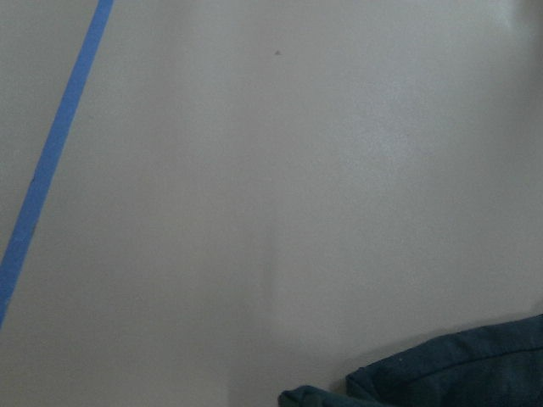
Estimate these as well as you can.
Pick the nearer of point (442,91) and point (351,346).
(A) point (351,346) (B) point (442,91)
Answer: A
Tell me the distance from the viewpoint to point (159,236).
(A) 8.4 inches (B) 2.5 inches (C) 4.6 inches (D) 15.6 inches
Answer: A
Point (477,73) or point (148,142), which one's closer?
(A) point (148,142) (B) point (477,73)
Answer: A
I'm checking: point (109,125) further than 5 inches from the camera?
(A) No (B) Yes
Answer: B
How far is point (311,115) from me, looking through this camera?
(A) 10.2 inches (B) 17.7 inches
Answer: A
What distance separates point (311,115) from point (351,346)?
(A) 9.0 inches (B) 2.2 inches (C) 5.7 inches (D) 3.6 inches
Answer: C
